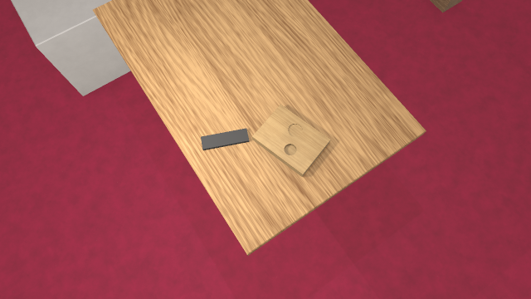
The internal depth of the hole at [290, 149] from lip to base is 10 millimeters.
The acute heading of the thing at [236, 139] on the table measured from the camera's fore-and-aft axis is 79 deg.
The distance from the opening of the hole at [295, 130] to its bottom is 4 millimeters.
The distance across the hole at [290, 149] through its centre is 31 millimeters.
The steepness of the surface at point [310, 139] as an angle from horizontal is 0 deg.
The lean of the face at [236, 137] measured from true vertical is 89 deg.
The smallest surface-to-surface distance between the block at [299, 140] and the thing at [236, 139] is 9 millimeters.
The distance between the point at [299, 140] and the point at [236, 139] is 158 millimeters.
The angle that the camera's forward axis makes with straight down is 21 deg.
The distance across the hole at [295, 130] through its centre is 36 millimeters.
